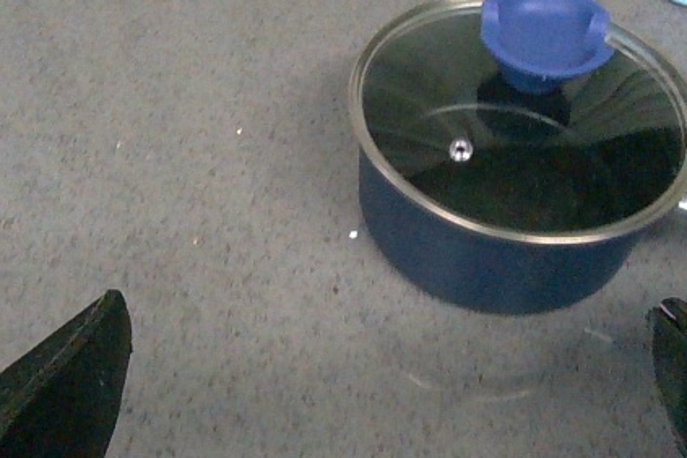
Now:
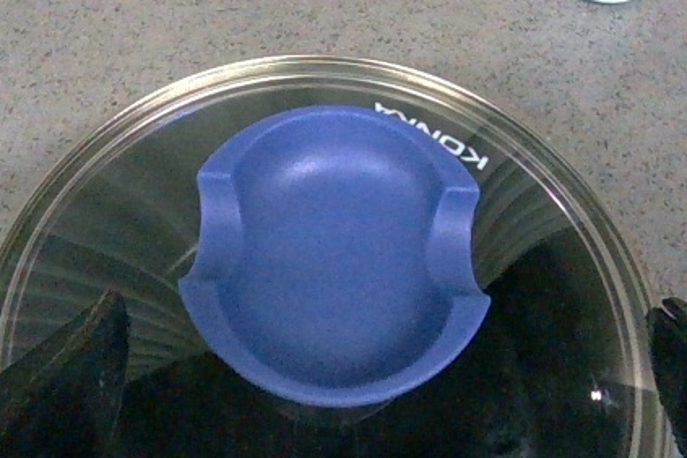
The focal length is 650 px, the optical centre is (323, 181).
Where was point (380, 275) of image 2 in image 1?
[563, 47]
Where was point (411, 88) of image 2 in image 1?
hidden
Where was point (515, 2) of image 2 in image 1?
[627, 4]
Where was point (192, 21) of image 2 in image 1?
[403, 3]
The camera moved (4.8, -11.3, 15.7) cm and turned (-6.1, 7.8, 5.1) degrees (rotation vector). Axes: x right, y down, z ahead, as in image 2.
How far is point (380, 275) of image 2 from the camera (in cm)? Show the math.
In image 1: (563, 47)
Lens distortion: small
Corrected for the turn = (563, 47) rotated by (6.1, -7.8, -5.1) degrees = (457, -37)
Parallax in y = -37 - 275 = -312 px
Pixels from centre = -37 - 181 = -218 px
Depth = (focal length * move down - pixels from centre * move ahead) / parallax = (650 * (-11.3) - (-218) * 15.7) / (-312) = (-7345 - (-3422.6)) / (-312) = -3922.4 / (-312) = 12.6 cm
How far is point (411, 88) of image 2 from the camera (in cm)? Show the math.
In image 1: hidden, so can't triangulate
Depth by eye ≈ 19.7 cm
